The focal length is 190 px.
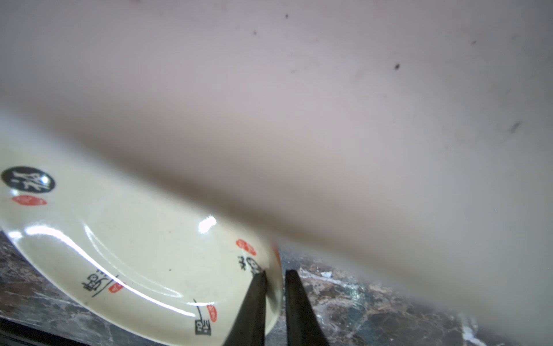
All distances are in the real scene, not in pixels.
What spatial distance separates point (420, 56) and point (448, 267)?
0.115m

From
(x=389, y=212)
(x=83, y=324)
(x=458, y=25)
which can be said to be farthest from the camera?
(x=83, y=324)

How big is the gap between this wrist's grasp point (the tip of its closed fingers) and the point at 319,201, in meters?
0.044

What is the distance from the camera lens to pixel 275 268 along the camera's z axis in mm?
91

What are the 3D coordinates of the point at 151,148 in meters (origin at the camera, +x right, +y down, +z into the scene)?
(-0.066, -0.011, 0.102)

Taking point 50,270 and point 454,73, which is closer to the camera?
point 454,73

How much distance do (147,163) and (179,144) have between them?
0.023m

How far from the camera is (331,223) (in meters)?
0.111

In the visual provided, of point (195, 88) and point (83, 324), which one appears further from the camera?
point (83, 324)

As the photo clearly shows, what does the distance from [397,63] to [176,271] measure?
0.161 m

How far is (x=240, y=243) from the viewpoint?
0.116 m

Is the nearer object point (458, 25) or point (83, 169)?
point (458, 25)

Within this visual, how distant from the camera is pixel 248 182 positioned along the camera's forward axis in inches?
4.13

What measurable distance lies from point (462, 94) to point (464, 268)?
0.098 meters

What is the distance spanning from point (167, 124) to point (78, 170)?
63 mm

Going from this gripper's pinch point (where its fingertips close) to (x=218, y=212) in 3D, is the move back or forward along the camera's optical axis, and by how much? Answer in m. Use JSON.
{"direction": "forward", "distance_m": 0.021}

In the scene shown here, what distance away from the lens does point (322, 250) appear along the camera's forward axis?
12.1cm

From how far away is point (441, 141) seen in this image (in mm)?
85

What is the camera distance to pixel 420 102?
79 mm

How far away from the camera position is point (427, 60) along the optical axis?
0.235 ft

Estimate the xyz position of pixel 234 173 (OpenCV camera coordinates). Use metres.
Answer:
(-0.022, 0.001, 0.103)

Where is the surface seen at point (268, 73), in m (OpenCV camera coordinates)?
(-0.004, -0.038, 0.081)

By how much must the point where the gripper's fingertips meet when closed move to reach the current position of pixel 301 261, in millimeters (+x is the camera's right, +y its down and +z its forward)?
(17, 5, 32)

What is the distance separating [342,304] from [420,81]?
0.140 meters

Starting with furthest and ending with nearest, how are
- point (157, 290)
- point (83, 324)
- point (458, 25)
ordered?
point (83, 324), point (157, 290), point (458, 25)

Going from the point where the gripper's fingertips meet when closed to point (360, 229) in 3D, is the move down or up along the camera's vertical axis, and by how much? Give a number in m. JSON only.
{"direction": "up", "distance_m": 0.020}

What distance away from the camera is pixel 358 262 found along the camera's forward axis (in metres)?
0.122
